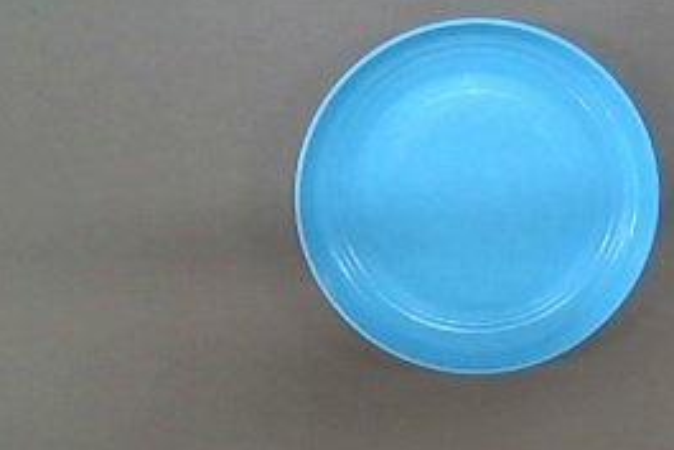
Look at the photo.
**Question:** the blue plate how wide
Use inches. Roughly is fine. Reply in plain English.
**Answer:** The breadth of the blue plate is about 8 in.

